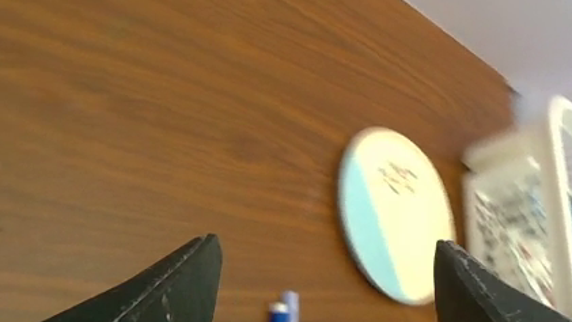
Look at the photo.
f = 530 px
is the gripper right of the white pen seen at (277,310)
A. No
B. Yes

B.

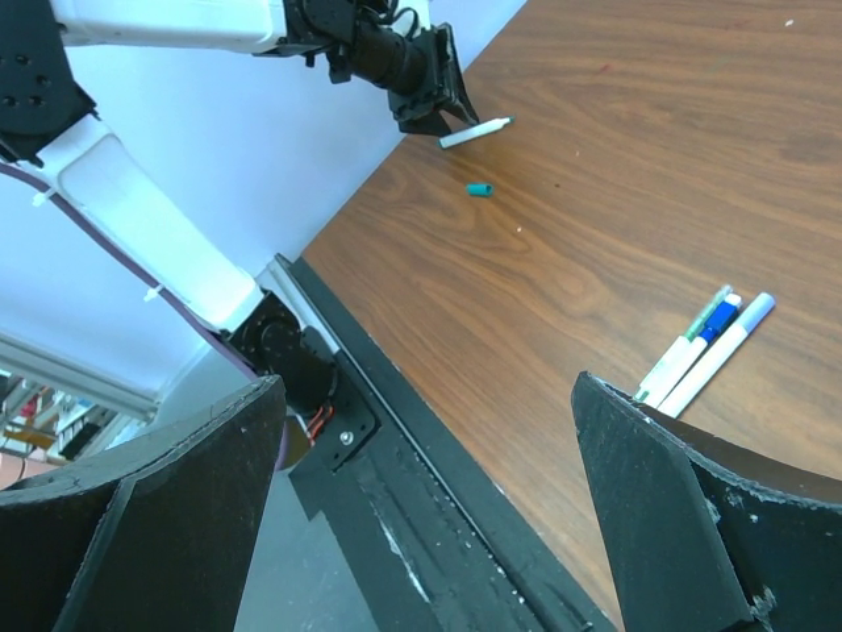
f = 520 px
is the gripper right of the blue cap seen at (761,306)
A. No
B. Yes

A.

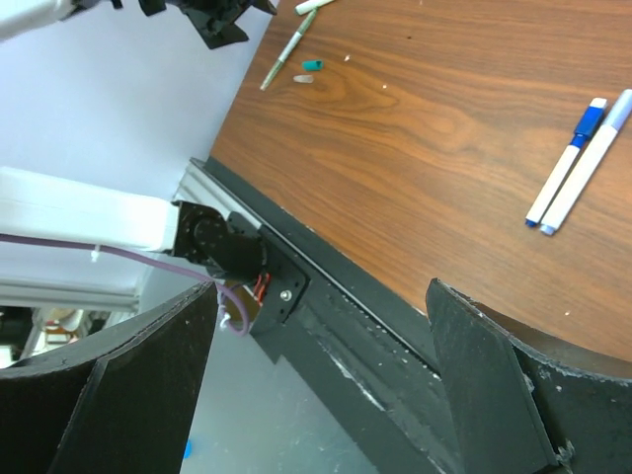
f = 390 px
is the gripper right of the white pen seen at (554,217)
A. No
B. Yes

A.

